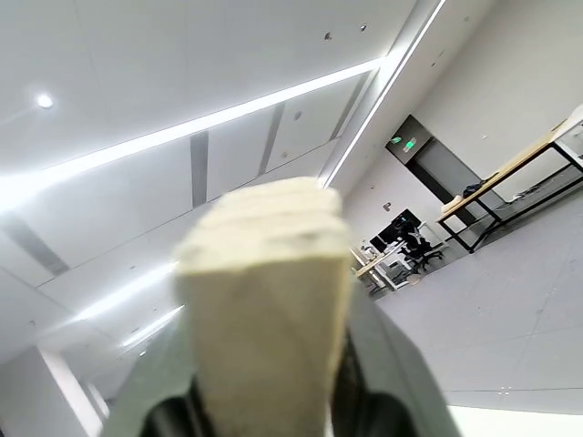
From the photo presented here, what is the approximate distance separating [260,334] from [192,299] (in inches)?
0.60

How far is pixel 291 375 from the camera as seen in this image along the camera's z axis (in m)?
0.06

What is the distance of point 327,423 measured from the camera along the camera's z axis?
2.61 inches

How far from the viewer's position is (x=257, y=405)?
0.06 meters

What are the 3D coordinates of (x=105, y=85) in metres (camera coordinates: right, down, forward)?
(-0.948, -0.811, 1.430)

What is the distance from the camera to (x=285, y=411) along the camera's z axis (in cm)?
6.2

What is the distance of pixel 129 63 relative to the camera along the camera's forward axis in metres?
1.43

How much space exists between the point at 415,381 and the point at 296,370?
25 mm

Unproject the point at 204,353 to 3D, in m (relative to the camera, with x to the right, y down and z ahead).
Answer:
(-0.017, 0.023, 0.057)

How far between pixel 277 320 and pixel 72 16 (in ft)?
5.68

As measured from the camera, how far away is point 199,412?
61 mm

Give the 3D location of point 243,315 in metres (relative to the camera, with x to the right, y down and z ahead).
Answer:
(-0.009, 0.015, 0.054)

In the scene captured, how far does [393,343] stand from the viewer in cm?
6.4

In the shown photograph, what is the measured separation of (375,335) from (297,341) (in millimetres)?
21

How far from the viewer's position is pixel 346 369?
6.2cm

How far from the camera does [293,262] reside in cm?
5.0

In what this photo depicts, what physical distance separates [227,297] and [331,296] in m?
0.02

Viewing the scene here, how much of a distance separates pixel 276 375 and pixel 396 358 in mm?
27
